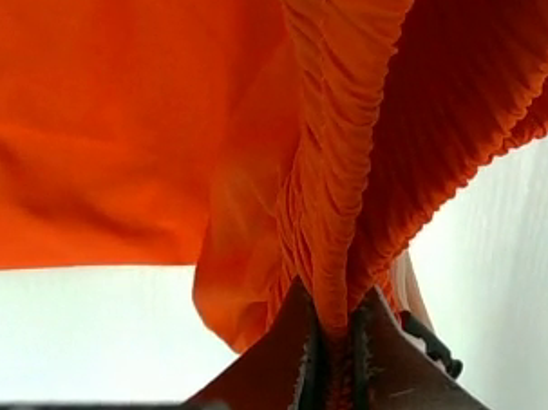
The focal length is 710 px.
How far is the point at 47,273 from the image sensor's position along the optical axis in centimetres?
39.9

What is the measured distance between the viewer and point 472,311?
1.417 feet

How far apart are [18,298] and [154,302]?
0.08 m

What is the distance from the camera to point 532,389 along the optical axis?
46.1 cm

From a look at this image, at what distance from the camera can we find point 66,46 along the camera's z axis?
32.3 cm

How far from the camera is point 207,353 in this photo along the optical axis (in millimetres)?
422

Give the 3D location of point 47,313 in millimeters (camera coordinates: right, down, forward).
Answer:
(-131, 62, 409)

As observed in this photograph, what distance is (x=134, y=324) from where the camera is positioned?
1.362ft

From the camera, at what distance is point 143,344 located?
42.1 centimetres

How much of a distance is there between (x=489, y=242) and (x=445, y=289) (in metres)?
0.04

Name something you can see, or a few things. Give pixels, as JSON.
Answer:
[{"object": "gathered elastic waistband", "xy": [351, 107]}]

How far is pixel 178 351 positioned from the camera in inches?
16.67

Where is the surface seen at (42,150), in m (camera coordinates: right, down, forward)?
(-0.110, -0.027, 0.336)
